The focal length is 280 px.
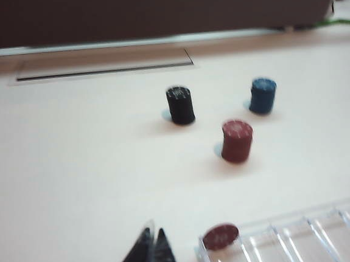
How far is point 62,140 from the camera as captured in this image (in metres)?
0.43

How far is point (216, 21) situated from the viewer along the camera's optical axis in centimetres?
71.1

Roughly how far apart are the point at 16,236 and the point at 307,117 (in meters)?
0.45

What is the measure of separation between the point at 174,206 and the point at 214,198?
0.166 feet

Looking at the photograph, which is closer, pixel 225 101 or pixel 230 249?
pixel 230 249

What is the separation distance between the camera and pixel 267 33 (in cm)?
78.6

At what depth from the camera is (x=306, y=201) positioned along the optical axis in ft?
1.10

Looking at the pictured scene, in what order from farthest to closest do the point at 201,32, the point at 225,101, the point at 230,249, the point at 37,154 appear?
the point at 201,32, the point at 225,101, the point at 37,154, the point at 230,249

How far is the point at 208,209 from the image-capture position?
0.33 meters

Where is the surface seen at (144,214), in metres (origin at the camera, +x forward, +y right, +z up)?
(0.326, -0.036, -0.098)

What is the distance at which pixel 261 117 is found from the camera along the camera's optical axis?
0.47 metres

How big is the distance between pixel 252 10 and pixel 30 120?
583 mm

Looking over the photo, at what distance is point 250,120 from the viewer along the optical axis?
463 millimetres

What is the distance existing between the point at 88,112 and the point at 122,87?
0.10 m

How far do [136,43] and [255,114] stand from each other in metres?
0.40

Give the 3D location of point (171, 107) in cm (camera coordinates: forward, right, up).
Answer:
(43.8, -0.5, 3.8)

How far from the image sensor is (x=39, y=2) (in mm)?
604

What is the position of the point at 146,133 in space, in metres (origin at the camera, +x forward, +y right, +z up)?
(0.440, -0.046, -0.004)

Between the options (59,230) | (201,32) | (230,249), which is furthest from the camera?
(201,32)

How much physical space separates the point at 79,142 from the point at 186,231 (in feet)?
0.72

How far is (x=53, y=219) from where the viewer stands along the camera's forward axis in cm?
32.2

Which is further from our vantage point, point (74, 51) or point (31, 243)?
point (74, 51)

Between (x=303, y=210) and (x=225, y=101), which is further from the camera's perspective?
(x=225, y=101)
